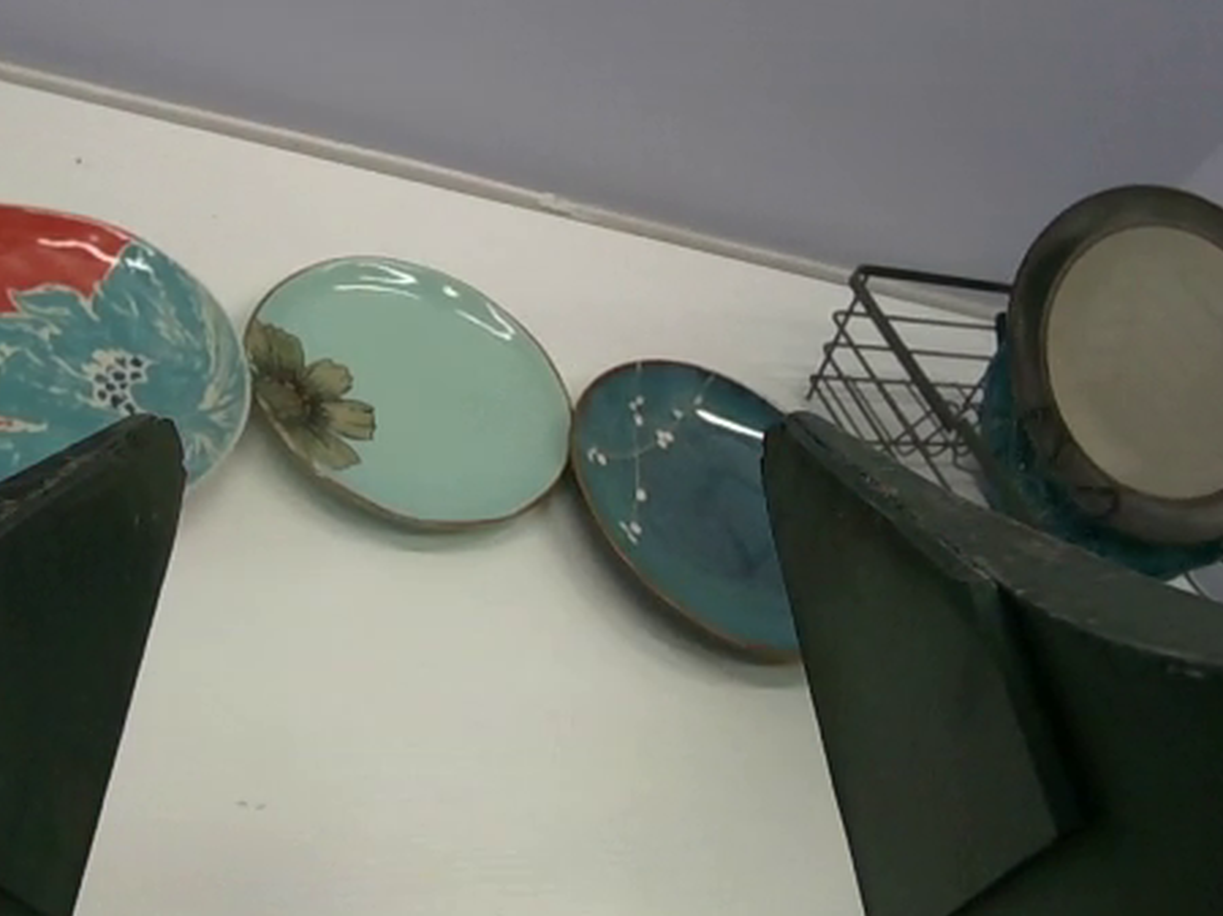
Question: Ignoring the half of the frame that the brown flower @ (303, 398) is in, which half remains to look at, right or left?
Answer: right

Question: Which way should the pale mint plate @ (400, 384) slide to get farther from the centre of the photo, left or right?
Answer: left

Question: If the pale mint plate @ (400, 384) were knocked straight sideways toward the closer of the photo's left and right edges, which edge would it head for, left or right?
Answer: left

